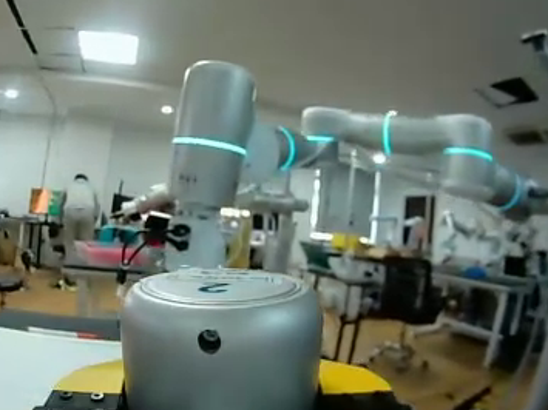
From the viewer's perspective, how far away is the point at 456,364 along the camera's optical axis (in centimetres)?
235.2

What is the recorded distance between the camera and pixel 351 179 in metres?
5.111

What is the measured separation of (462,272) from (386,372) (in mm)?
1559

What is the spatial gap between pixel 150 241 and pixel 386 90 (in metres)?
3.586

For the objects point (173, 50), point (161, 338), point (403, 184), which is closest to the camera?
point (161, 338)

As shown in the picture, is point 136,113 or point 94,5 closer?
point 94,5

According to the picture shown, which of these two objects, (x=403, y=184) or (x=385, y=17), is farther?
(x=403, y=184)

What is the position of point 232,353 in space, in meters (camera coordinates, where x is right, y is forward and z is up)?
(-0.008, 0.064, -0.032)

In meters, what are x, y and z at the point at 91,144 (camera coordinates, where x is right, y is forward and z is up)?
(-2.547, 4.072, 0.905)

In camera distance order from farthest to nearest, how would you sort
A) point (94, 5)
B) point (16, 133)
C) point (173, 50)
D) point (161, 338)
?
1. point (16, 133)
2. point (173, 50)
3. point (94, 5)
4. point (161, 338)

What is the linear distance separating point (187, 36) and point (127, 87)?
135.3 centimetres

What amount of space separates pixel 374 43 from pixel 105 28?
7.830 ft

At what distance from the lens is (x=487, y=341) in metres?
2.990

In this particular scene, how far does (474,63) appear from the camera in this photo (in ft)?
7.986

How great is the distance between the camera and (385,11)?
2051 mm

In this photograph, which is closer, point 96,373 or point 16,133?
point 96,373

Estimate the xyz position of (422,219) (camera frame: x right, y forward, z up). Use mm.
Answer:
(2530, 5165, -218)

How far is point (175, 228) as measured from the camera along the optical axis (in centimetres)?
38.5

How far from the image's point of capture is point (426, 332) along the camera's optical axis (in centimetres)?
326.9

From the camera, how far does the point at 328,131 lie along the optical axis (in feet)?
2.567

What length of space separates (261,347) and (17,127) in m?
5.130

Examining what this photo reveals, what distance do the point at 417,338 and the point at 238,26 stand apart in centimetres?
352.7

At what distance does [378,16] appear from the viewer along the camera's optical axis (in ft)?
6.974
